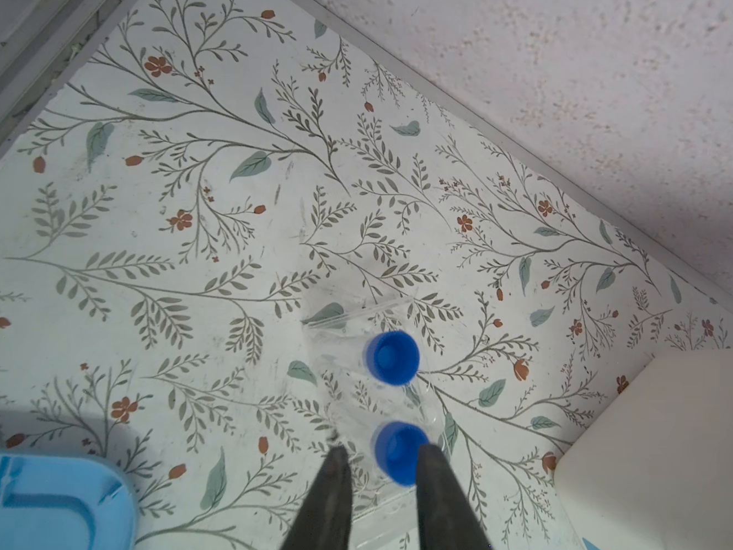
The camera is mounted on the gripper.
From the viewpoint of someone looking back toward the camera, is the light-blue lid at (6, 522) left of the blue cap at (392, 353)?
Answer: No
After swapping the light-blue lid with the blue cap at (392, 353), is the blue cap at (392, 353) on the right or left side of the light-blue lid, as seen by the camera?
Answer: Left
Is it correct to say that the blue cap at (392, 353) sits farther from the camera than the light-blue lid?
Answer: No
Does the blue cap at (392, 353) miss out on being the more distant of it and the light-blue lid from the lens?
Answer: Yes
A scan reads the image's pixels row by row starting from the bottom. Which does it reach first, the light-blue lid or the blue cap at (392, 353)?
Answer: The light-blue lid
